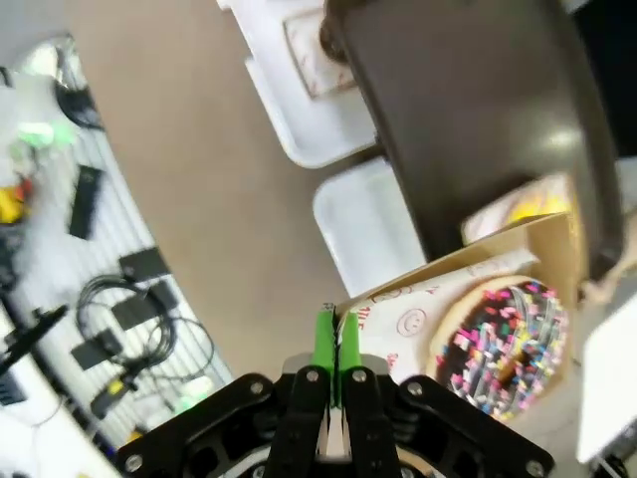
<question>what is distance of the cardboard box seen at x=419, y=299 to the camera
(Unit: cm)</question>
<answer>16.2 centimeters</answer>
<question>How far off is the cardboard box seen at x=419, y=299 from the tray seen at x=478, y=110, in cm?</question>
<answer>25.3 centimeters</answer>
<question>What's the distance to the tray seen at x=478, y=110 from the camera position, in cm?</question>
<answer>32.1 centimeters</answer>
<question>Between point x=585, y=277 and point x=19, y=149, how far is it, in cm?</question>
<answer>100.1 centimeters</answer>
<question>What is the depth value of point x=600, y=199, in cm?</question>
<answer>37.1 centimeters</answer>
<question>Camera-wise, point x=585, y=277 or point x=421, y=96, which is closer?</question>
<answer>Point x=421, y=96</answer>
